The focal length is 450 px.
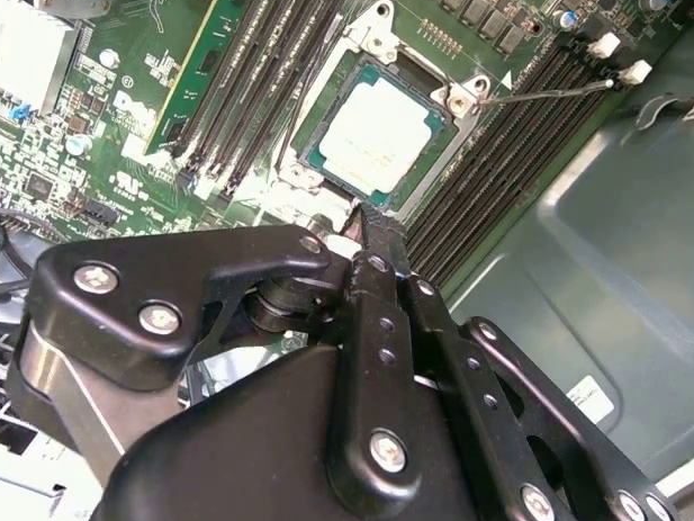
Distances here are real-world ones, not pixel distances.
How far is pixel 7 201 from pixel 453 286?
9.65 inches

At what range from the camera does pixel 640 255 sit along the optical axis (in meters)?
0.168

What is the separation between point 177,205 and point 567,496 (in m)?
0.210

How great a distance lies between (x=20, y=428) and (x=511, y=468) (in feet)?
0.813

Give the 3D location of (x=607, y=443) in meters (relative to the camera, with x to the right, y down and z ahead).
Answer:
(0.056, 0.040, 0.096)

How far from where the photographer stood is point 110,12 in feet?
0.624

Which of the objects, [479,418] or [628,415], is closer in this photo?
[479,418]

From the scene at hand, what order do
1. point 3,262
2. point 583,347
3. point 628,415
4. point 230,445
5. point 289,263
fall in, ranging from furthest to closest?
point 3,262, point 583,347, point 628,415, point 289,263, point 230,445

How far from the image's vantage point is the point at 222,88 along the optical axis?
0.202 m

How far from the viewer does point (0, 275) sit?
24.2cm

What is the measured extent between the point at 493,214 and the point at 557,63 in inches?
3.00

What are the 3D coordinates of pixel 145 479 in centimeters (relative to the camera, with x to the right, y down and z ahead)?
(-2.3, 2.5, 5.0)

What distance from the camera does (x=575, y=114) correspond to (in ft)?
0.704

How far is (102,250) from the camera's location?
0.074m

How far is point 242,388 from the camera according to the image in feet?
0.225

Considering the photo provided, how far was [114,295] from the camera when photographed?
2.65 inches

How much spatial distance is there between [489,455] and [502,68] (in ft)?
0.612

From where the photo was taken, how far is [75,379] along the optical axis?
6.4 centimetres

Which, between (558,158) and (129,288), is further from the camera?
(558,158)

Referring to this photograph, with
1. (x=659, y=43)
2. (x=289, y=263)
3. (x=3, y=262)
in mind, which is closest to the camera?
(x=289, y=263)

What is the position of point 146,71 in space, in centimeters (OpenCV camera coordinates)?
(-9.2, -8.7, 20.2)

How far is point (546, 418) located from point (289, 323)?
0.063m

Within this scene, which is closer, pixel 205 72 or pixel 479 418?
pixel 479 418
